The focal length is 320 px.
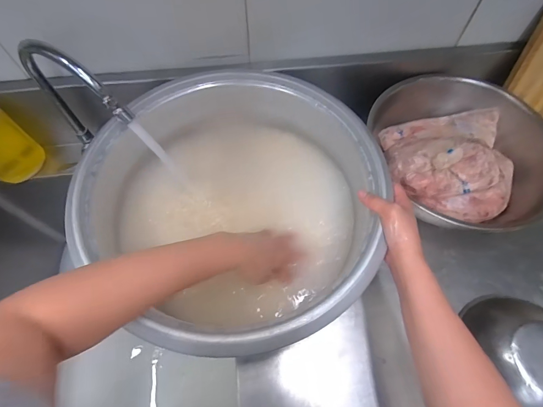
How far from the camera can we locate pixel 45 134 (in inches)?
25.70

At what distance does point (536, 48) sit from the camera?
58.5 centimetres

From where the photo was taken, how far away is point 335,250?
50.0cm

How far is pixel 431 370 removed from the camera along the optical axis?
1.073 feet

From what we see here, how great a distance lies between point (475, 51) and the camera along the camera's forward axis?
27.09 inches

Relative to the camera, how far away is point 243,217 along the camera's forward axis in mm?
530

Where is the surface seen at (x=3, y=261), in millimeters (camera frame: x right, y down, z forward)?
(-595, 129, 701)

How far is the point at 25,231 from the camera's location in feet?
2.48

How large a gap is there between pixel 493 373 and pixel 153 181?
510 mm

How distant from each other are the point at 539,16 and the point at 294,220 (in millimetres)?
564

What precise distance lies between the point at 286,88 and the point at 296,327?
0.38 metres

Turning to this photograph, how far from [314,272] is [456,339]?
21.0cm

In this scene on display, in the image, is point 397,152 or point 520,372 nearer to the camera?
point 520,372

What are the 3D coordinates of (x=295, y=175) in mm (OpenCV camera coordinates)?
(44, -51, 568)

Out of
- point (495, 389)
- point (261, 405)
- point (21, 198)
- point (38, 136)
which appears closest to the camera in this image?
point (495, 389)

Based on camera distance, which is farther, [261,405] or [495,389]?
[261,405]

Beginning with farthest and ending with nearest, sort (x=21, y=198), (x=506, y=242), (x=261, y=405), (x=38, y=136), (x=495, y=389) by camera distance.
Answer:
(x=21, y=198) > (x=38, y=136) > (x=506, y=242) > (x=261, y=405) > (x=495, y=389)

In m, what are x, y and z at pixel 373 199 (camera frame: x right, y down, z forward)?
(0.134, -0.005, 0.414)

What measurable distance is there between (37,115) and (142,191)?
1.047 ft

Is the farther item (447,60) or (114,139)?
(447,60)

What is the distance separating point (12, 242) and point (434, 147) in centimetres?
91.6

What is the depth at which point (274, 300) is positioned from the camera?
462mm

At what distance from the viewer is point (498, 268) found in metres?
0.56
